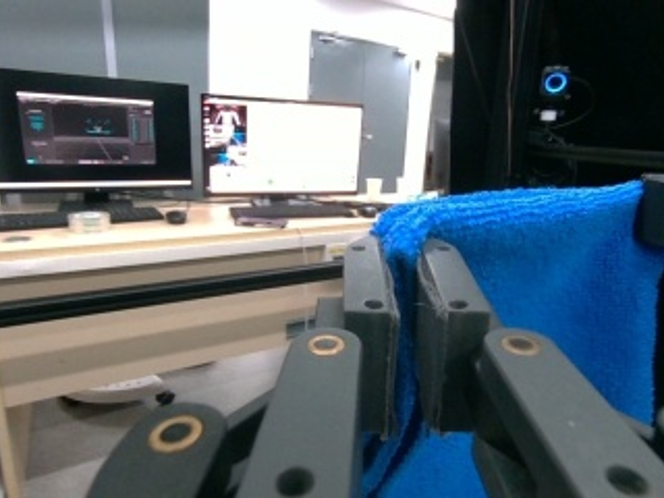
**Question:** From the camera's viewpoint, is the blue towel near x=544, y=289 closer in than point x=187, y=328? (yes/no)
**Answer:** yes

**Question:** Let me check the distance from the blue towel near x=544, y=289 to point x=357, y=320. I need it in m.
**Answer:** The distance of the blue towel near x=544, y=289 from point x=357, y=320 is about 0.11 m.

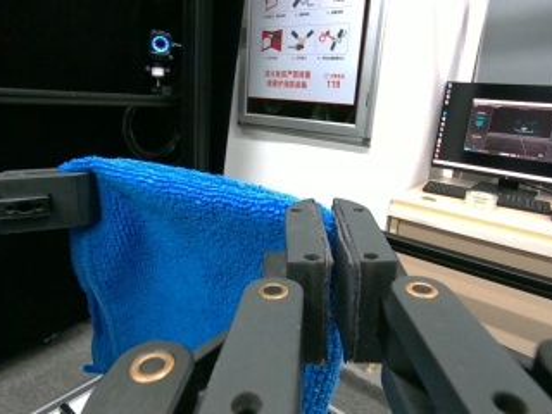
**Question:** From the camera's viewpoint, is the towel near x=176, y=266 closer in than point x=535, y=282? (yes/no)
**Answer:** yes

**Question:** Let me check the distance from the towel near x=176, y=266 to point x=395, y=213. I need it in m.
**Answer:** The distance of the towel near x=176, y=266 from point x=395, y=213 is about 1.23 m.

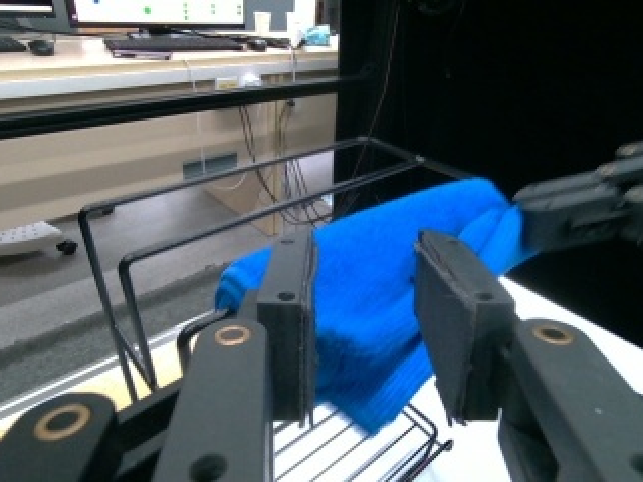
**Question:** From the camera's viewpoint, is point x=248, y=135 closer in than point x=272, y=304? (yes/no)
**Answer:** no

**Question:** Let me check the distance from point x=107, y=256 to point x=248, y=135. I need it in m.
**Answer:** The distance of point x=107, y=256 from point x=248, y=135 is about 0.72 m.

